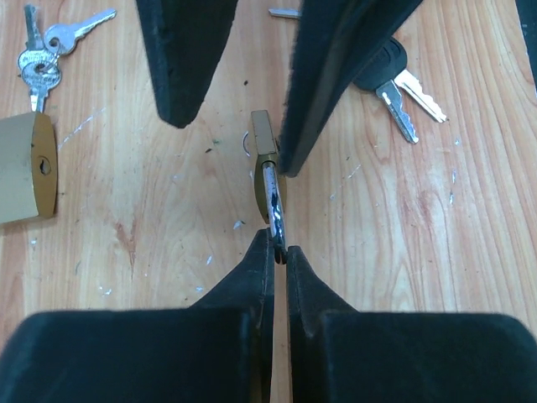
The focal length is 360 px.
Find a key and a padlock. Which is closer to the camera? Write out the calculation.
Key: pixel (42, 79), depth: about 20.2 cm
Padlock: pixel (5, 170), depth: about 17.6 cm
Depths: 17.6 < 20.2
Answer: padlock
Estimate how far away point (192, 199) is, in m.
0.179
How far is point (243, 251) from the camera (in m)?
0.170
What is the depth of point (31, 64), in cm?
20.1
